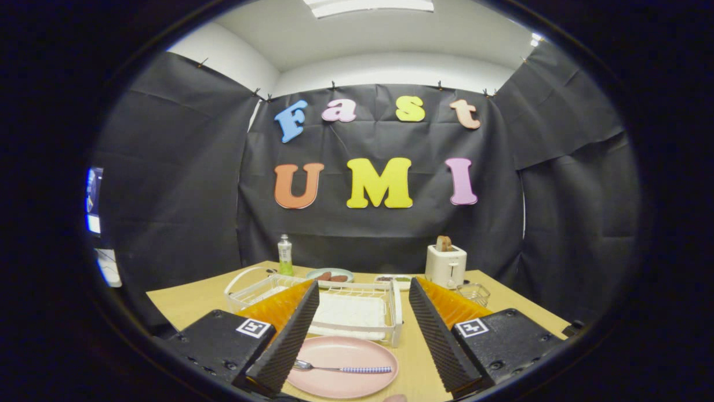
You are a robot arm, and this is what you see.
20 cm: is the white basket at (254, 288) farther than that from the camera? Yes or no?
yes

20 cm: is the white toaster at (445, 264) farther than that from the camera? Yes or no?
yes

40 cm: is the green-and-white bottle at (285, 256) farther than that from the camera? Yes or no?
yes

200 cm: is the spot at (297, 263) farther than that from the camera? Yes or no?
no

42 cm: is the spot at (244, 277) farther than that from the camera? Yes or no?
yes

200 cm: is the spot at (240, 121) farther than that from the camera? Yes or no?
no

